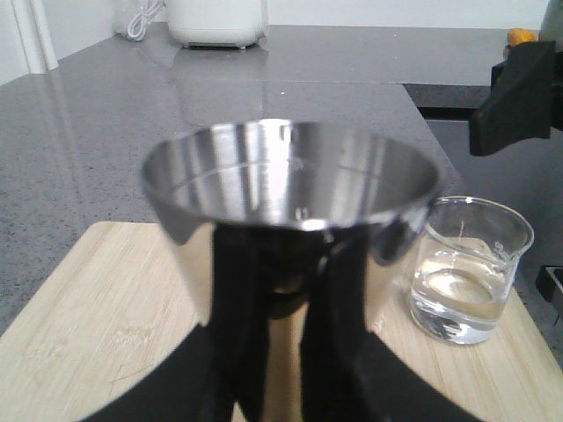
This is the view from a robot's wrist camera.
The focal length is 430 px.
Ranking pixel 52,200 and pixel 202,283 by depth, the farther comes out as pixel 52,200.
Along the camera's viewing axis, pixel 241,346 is 2.8in out.
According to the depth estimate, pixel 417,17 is 47.4in from the camera.
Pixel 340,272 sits 2.4in from the camera.
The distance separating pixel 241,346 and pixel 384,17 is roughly 50.3in.
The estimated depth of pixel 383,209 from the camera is 4.6in.
